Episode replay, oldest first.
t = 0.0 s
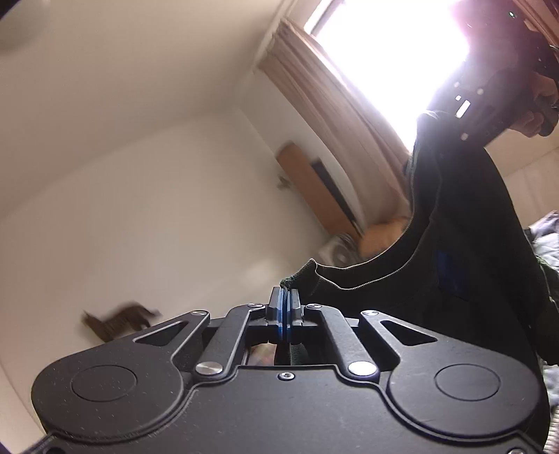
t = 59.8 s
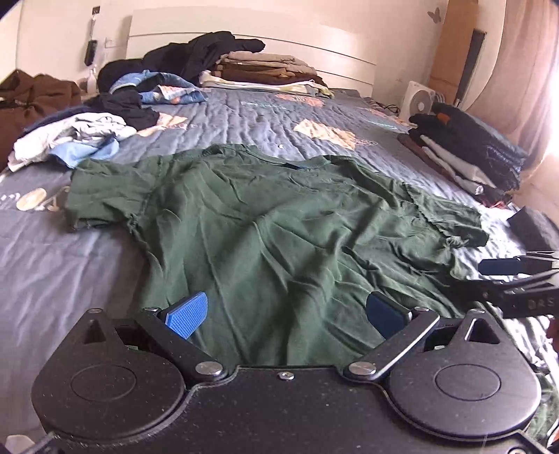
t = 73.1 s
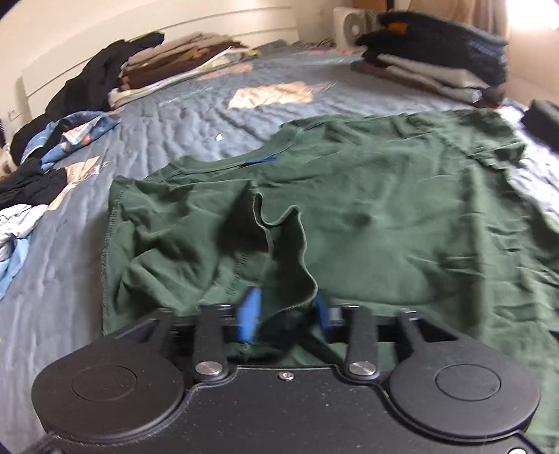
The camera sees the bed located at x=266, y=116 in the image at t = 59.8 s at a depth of 2.6 ft.
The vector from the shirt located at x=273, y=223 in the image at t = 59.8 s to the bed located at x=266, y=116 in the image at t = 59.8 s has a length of 1.9 ft.
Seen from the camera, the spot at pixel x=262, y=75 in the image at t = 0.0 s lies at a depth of 7.2 ft.
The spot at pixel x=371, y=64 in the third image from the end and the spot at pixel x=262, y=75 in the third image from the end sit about 3.6 ft from each other.
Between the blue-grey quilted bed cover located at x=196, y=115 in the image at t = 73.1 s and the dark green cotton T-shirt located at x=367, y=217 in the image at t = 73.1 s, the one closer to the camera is the dark green cotton T-shirt.
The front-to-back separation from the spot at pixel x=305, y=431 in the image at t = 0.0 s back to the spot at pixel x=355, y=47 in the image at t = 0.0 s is 5.0 ft.
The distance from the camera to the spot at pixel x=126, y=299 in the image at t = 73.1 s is 0.5 ft.
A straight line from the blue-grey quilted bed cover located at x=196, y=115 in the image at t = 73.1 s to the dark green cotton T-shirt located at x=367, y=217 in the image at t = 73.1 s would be 1.5 ft long.
